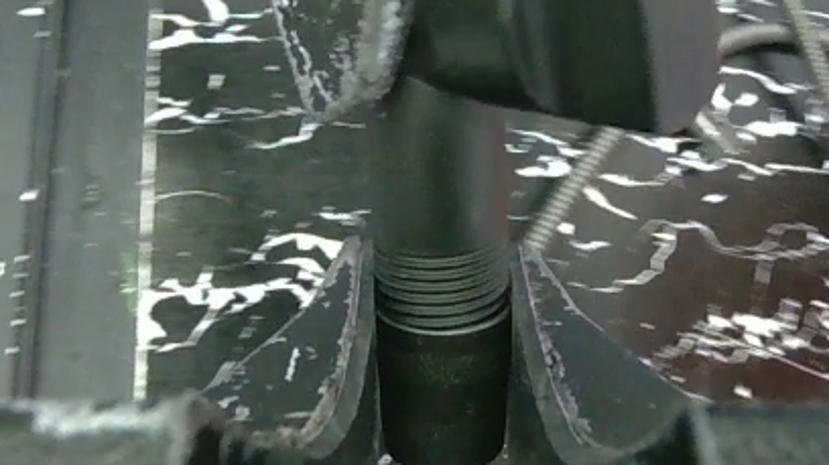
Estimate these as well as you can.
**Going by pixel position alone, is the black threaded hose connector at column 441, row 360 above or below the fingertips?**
In the image, the black threaded hose connector at column 441, row 360 is below the fingertips.

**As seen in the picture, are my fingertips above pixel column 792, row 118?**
No.

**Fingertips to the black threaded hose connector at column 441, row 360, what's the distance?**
Around 39 millimetres, I'd say.

